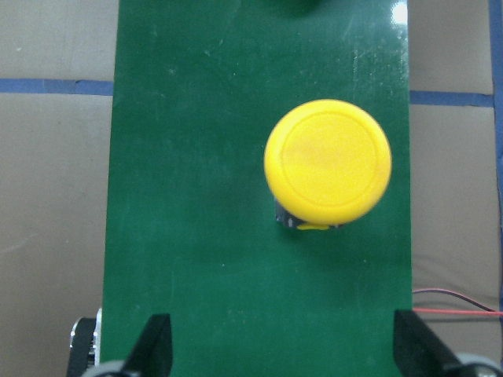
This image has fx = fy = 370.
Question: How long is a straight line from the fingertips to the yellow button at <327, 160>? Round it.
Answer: I'd put it at 8 centimetres.

